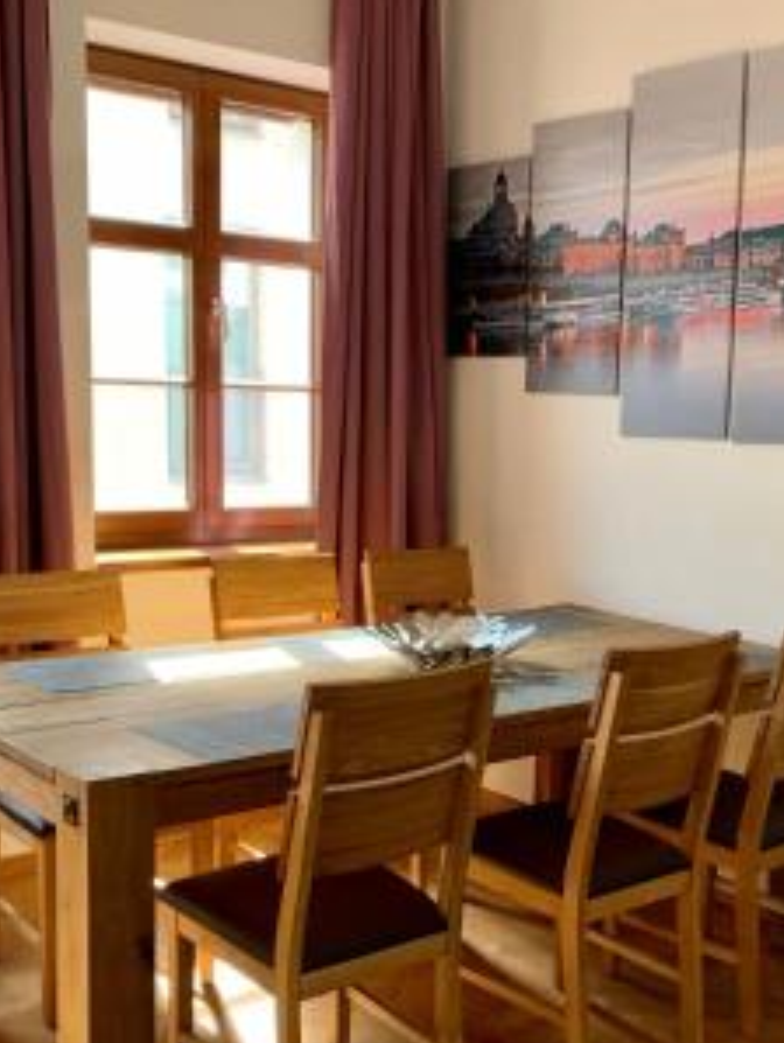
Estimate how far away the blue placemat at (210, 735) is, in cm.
248.6
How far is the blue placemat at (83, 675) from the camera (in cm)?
292.1
